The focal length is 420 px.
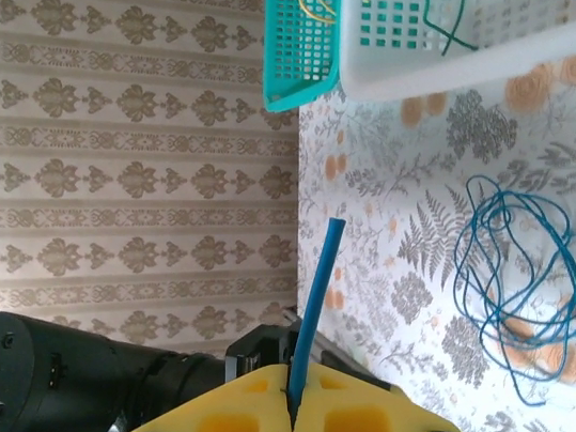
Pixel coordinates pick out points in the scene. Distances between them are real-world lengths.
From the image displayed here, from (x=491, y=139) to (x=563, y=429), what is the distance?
0.22 meters

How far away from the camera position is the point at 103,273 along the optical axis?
2.513 ft

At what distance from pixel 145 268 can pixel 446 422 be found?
0.79 m

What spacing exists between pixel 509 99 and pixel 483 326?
0.587ft

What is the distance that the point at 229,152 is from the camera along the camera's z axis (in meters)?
0.83

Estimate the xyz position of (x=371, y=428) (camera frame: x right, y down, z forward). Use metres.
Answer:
(0.014, 0.037, 0.071)

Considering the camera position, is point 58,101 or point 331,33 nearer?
point 331,33

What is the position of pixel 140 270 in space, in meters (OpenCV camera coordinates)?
(-0.279, 0.102, 0.786)

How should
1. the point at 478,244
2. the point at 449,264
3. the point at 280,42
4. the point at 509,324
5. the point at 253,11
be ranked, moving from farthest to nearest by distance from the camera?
1. the point at 253,11
2. the point at 280,42
3. the point at 449,264
4. the point at 478,244
5. the point at 509,324

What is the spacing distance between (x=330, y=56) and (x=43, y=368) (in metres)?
0.56

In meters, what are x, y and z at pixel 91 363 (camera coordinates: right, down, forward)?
(-0.090, 0.067, 0.187)

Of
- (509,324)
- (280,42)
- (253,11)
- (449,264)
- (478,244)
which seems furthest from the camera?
(253,11)

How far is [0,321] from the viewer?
0.18 meters

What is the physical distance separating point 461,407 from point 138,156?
0.66 m

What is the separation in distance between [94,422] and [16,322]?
5.7 cm

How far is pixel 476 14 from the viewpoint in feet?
1.15

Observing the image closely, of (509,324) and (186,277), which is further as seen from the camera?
(186,277)

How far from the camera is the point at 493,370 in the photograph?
34.1cm

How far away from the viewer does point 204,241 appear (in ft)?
2.70

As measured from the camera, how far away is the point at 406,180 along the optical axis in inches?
18.03

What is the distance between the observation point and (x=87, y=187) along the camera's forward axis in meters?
0.75

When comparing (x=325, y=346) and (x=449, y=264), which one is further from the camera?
(x=325, y=346)

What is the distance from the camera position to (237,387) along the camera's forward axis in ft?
0.25
